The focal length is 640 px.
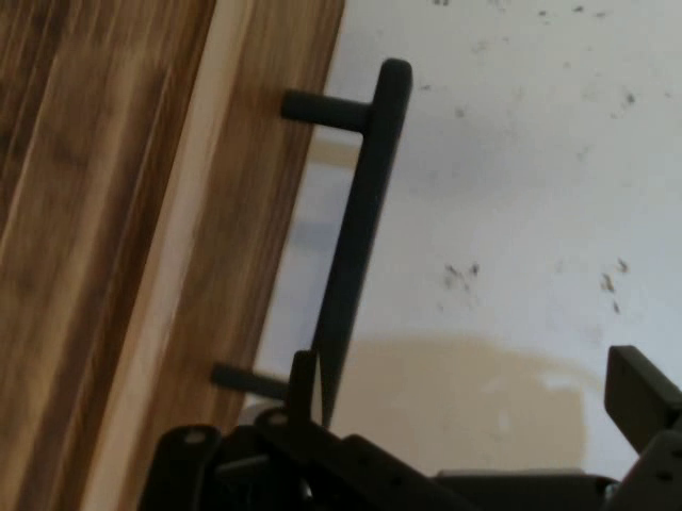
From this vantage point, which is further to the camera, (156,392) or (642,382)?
(156,392)

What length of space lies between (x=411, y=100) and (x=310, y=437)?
0.266 meters

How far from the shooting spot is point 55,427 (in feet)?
0.725

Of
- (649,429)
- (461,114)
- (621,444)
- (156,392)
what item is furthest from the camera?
(461,114)

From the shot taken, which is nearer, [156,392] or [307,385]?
[307,385]

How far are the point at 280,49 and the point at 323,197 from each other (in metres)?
0.094

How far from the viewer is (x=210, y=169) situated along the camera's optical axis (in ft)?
0.799

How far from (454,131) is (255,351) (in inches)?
6.27

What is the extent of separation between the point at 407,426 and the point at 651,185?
6.67 inches

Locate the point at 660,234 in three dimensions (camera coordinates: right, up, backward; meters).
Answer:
(0.154, 0.010, -0.314)

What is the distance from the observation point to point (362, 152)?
28.5 centimetres

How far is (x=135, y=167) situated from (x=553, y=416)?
222 millimetres

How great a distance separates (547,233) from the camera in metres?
0.327

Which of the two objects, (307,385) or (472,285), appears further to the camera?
(472,285)

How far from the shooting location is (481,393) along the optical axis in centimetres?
32.2

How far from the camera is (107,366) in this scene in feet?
0.749

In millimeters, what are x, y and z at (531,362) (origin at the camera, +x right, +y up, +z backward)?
(93, -53, -319)

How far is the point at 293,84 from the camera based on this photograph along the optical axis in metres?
0.311

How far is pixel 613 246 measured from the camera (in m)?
0.318

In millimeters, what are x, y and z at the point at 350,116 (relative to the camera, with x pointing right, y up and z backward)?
(4, 62, -290)

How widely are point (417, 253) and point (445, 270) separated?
0.018 metres

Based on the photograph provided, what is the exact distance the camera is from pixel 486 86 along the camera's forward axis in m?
0.345

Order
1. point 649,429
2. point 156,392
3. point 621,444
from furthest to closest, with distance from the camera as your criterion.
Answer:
point 621,444, point 156,392, point 649,429
